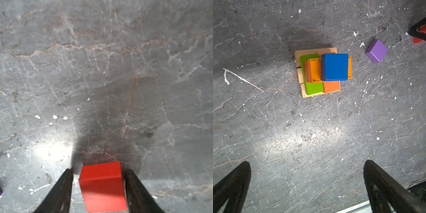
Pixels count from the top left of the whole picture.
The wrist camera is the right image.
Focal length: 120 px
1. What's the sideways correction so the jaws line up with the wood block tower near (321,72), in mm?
right 19 millimeters
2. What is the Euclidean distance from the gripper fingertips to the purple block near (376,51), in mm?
about 238 millimeters
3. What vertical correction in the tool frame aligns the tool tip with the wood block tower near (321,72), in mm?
up 50 millimeters
